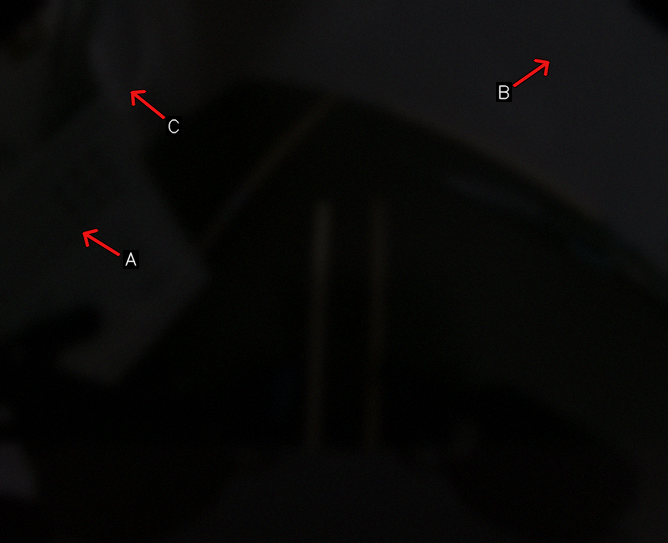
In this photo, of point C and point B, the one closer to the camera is point B.
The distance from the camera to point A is 9.4 centimeters.
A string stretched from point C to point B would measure 59.2 centimeters.
